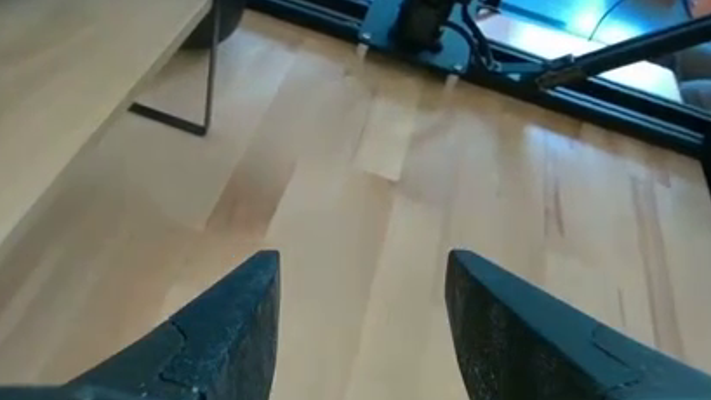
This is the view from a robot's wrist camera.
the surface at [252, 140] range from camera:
51.7cm
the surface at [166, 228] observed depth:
43.4cm
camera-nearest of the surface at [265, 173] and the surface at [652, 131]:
the surface at [265, 173]
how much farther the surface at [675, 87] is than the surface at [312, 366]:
34.2cm
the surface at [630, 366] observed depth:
6.6cm
